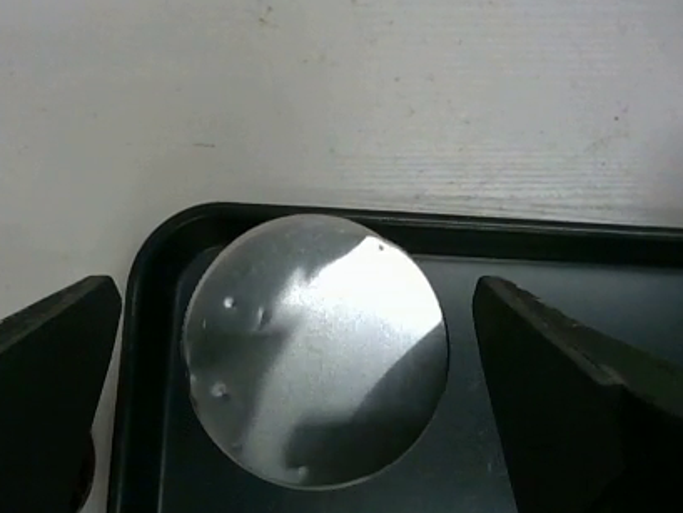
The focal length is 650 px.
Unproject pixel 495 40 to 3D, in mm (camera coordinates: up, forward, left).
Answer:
(102, 305, -73)

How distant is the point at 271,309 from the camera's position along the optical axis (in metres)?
0.140

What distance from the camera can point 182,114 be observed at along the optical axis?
0.962 ft

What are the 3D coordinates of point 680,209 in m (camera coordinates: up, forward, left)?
(0.022, 0.304, -0.156)

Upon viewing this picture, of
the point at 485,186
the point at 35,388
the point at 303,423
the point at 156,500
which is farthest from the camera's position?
the point at 485,186

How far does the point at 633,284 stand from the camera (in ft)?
0.982

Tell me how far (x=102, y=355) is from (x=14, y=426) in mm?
42

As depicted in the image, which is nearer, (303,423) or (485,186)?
(303,423)

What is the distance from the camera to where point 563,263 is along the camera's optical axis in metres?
0.298

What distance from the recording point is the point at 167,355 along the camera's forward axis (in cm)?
28.2

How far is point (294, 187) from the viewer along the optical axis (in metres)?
0.294

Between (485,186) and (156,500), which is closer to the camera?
(156,500)

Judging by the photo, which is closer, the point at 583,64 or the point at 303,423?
the point at 303,423

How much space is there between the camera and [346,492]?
285mm

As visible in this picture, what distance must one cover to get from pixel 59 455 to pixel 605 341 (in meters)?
0.097

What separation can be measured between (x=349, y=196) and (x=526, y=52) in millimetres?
109

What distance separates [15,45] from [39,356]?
0.238 meters

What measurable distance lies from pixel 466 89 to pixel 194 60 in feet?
0.418

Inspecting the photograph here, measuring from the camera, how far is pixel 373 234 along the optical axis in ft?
0.471

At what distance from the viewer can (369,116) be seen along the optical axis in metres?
0.299

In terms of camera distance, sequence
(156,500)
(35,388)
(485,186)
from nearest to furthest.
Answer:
(35,388) < (156,500) < (485,186)

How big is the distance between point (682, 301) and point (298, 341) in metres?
0.229

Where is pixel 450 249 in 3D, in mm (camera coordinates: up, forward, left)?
(3, 291, -48)
